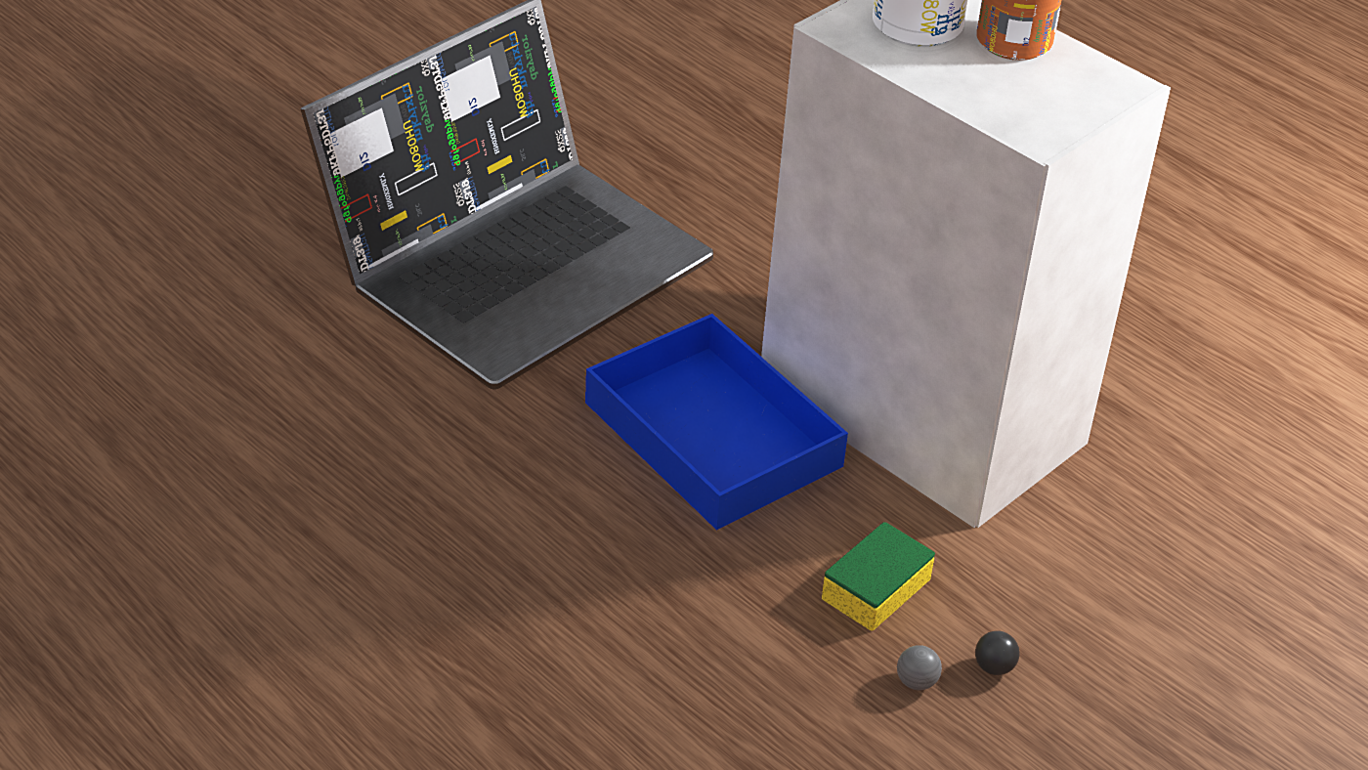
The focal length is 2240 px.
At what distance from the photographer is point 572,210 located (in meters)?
2.671

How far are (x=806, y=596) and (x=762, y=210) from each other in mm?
638

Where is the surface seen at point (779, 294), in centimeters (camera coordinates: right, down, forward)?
(10.1, -9.6, 237.5)

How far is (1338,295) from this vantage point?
2.646 meters

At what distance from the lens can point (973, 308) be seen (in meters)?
2.169

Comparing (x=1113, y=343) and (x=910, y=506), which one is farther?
(x=1113, y=343)

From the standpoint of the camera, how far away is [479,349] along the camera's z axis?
2474mm

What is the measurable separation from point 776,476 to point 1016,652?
1.049ft

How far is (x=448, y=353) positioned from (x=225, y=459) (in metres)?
0.279

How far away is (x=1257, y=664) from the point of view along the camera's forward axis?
2197 millimetres

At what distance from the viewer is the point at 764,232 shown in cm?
268.1

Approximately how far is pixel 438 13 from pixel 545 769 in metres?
1.293

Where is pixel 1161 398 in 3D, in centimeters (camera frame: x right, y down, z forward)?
(53.0, 1.5, 249.0)

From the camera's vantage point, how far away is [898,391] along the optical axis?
2.307 meters

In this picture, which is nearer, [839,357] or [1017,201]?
[1017,201]

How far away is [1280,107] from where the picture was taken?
294.0cm

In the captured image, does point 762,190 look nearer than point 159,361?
No
